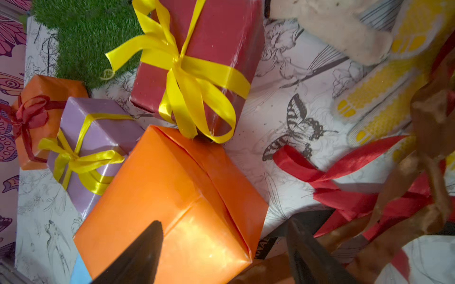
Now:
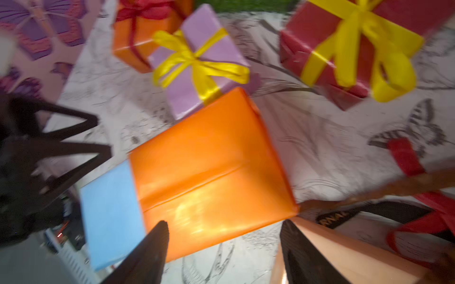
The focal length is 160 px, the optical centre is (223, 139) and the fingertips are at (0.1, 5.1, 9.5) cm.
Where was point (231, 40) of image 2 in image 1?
[98, 124]
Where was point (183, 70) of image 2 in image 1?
[73, 168]
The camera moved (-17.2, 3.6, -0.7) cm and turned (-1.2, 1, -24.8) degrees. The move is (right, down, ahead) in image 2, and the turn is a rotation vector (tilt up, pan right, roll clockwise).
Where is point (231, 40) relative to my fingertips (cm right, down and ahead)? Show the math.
In image 1: (98, 124)
Lens distortion: small
Without the rotation = (98, 124) rotated by (1.2, -1, 24.8) degrees = (112, 68)
Disparity in x = 112 − 231 = -119 px
Pixels from centre = 112 − 223 = -111 px
Depth = (focal length × move right − pixels from centre × move ahead) / disparity = (160 × (-17.2) − (-111) × (-0.7)) / (-119) = (-2752 − 77.7) / (-119) = -2829.7 / (-119) = 23.8 cm
Right of the camera ≈ 1.3 cm
Down from the camera ≈ -13.7 cm
From the fingertips = (right, down, depth) − fingertips = (1.3, -13.7, 23.8) − (0.1, 5.1, 9.5) = (1.2, -18.8, 14.3) cm
If I closed now, would that point be between the fingertips? no
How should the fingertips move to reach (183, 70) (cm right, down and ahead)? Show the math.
In image 1: (73, 168)
Lens distortion: small
Without the rotation = (73, 168) rotated by (1.2, -1, 24.8) degrees = (70, 98)
Disparity in x = 70 − 183 = -113 px
Pixels from centre = 70 − 223 = -153 px
Depth = (focal length × move right − pixels from centre × move ahead) / disparity = (160 × (-17.2) − (-153) × (-0.7)) / (-113) = (-2752 − 107.1) / (-113) = -2859.1 / (-113) = 25.3 cm
Right of the camera ≈ -6.2 cm
Down from the camera ≈ -10.2 cm
From the fingertips = (right, down, depth) − fingertips = (-6.2, -10.2, 25.3) − (0.1, 5.1, 9.5) = (-6.3, -15.3, 15.8) cm
If I closed now, would that point be between the fingertips? no
